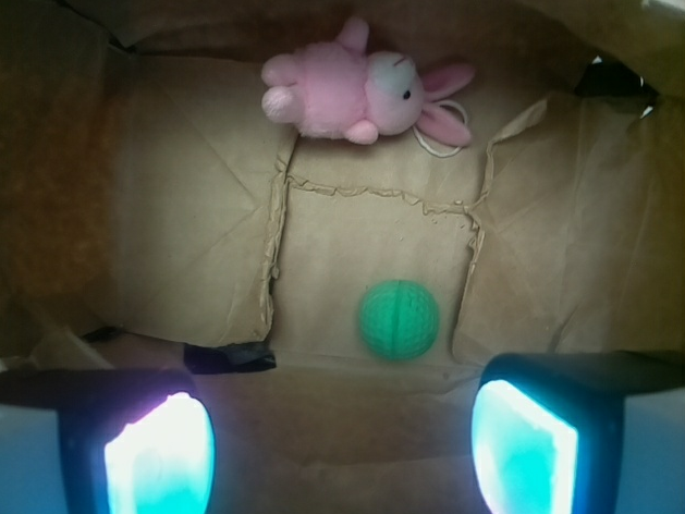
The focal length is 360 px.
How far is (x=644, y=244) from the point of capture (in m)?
0.166

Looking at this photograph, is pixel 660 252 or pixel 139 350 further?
pixel 139 350

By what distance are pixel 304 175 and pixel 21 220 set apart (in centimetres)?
13.9

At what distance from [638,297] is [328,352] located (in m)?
0.160

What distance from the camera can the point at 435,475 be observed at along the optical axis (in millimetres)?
142

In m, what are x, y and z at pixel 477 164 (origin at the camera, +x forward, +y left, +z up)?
(0.199, -0.074, 0.050)

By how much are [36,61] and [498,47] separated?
8.61 inches

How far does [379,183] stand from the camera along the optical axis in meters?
0.202

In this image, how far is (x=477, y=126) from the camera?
0.645 feet

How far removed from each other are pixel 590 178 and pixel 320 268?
0.152 meters

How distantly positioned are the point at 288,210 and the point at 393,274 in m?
0.070

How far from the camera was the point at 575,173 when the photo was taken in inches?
7.51

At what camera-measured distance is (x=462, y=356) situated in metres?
0.203

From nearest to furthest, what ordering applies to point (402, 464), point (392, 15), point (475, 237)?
1. point (402, 464)
2. point (392, 15)
3. point (475, 237)

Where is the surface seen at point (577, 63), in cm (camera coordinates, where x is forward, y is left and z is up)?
(17.9, -12.2, 10.0)

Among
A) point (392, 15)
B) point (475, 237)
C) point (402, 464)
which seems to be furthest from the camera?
point (475, 237)

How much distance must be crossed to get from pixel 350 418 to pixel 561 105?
0.197 m

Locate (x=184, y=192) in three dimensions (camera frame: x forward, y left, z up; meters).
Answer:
(0.200, 0.090, 0.037)

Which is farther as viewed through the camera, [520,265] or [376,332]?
[520,265]

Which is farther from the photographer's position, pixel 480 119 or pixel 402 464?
pixel 480 119

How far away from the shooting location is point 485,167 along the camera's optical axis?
7.82 inches

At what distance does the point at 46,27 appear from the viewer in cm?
13.4

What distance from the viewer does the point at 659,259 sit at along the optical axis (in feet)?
0.518
